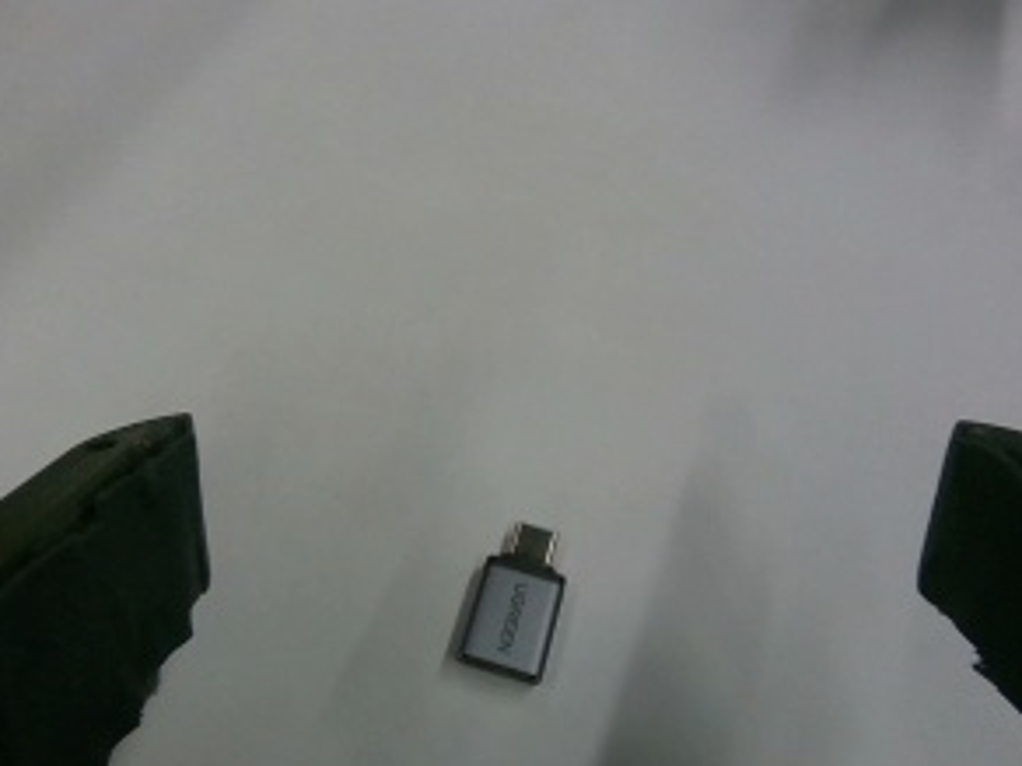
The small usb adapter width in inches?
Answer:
about 0.6 inches
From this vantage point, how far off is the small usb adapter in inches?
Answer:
about 5.2 inches
